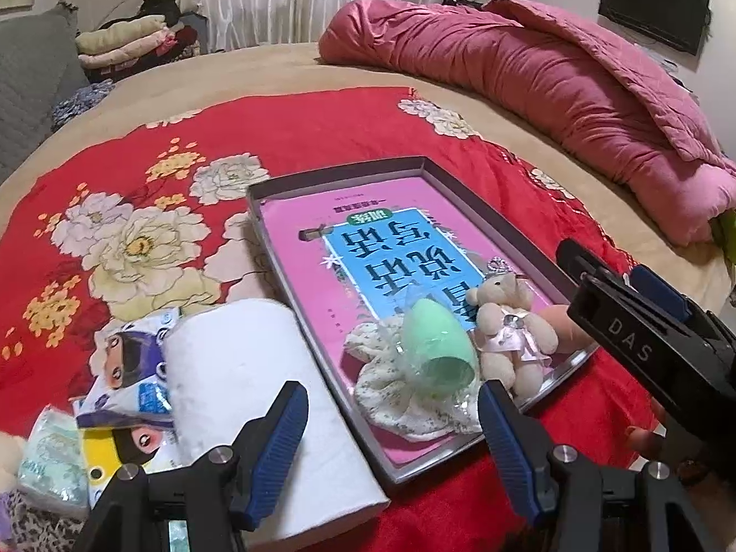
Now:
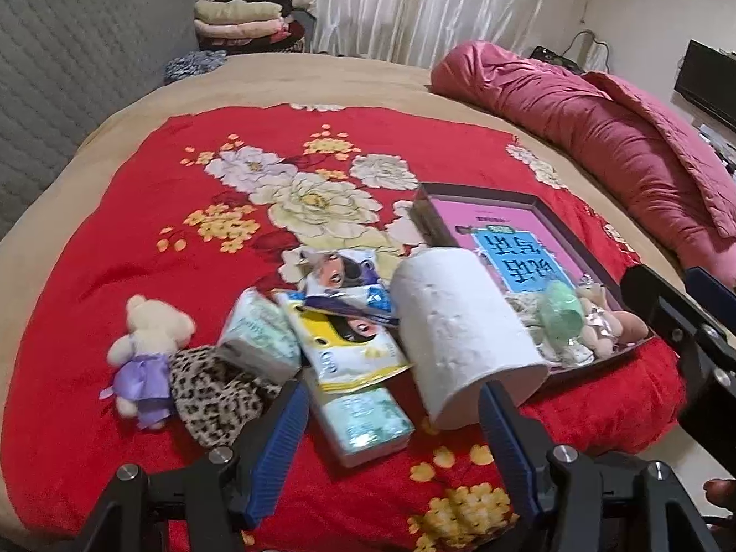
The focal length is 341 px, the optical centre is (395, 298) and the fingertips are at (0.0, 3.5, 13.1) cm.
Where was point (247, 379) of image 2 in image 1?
[55, 520]
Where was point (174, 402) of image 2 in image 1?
[16, 546]
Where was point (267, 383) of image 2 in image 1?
[70, 522]
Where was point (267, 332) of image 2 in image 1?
[49, 470]
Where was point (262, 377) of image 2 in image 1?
[64, 517]
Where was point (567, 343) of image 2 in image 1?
[449, 402]
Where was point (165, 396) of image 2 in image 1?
[15, 537]
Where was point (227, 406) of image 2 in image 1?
[47, 550]
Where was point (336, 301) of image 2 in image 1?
[107, 414]
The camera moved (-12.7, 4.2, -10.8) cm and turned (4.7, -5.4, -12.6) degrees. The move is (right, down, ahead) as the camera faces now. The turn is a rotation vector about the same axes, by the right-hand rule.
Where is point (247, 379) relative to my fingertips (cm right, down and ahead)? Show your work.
Match in image 1: (55, 520)
Lens distortion: too large to triangulate
Depth by eye ≈ 20.7 cm
Right of the camera ≈ -9.9 cm
Down from the camera ≈ 5.4 cm
Offset = (right, down, depth) - fingertips = (-9.9, 5.4, 20.7) - (0.0, 3.5, 13.1) = (-9.9, 1.9, 7.6) cm
Between the fingers? no
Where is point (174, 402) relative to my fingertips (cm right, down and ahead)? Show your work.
Match in image 1: (16, 546)
Lens distortion: too large to triangulate
Depth by eye ≈ 18.8 cm
Right of the camera ≈ -15.1 cm
Down from the camera ≈ 7.1 cm
Offset = (right, down, depth) - fingertips = (-15.1, 7.1, 18.8) - (0.0, 3.5, 13.1) = (-15.1, 3.6, 5.7) cm
Between the fingers? no
